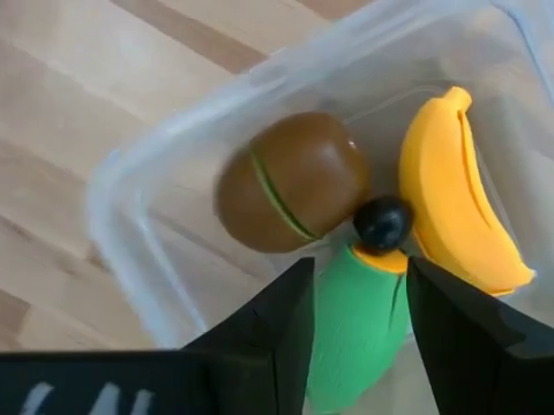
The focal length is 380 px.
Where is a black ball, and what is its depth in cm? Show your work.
Position in the image: (383, 217)
Endpoints: (359, 234), (412, 211)
Size in the image = √((412 - 359)² + (234 - 211)²) = 58 px
Actual size ≈ 2.4 cm
Depth = focal length × actual size / size in the image = 380 × 2.4 / 58 = 15.7 cm
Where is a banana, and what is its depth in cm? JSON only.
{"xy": [463, 238], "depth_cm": 15.7}
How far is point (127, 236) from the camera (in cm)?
20.9
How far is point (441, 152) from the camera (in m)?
0.153
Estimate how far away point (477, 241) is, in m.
0.156
